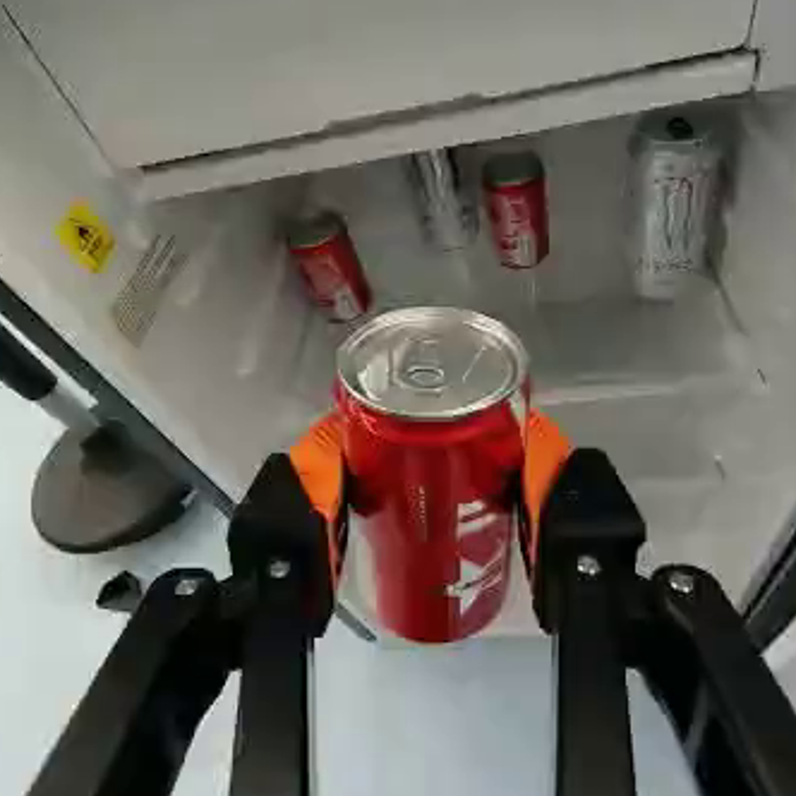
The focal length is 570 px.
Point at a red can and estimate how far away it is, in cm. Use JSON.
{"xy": [430, 377], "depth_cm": 17.9}
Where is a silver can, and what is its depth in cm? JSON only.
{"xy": [674, 149], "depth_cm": 42.0}
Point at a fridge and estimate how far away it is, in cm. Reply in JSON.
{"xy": [169, 13], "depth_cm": 24.9}
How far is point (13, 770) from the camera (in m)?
0.740
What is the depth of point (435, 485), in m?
0.172
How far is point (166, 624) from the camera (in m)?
0.114
